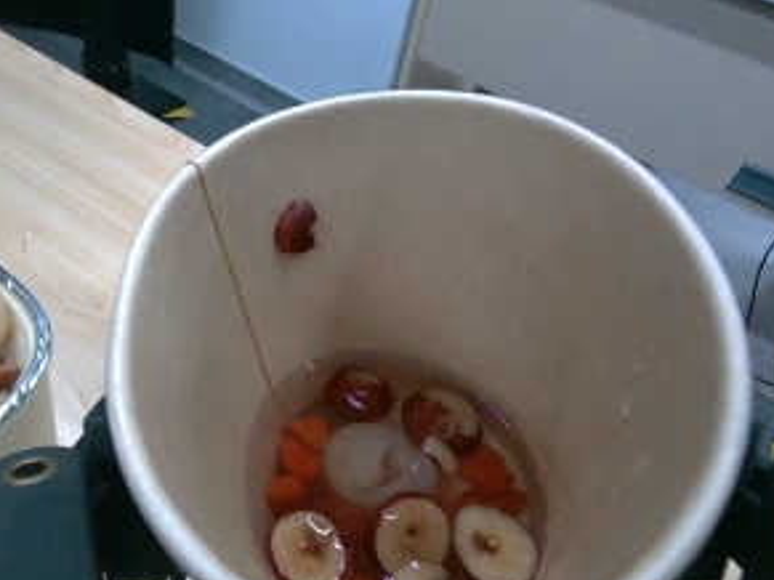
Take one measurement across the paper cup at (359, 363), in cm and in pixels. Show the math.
Actual size ≈ 7.6 cm
Edges: (113, 363), (746, 363)
Apparent size = 746 - 113 = 633 px
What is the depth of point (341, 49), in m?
1.541
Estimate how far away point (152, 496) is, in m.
0.063
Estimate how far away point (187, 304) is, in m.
0.090
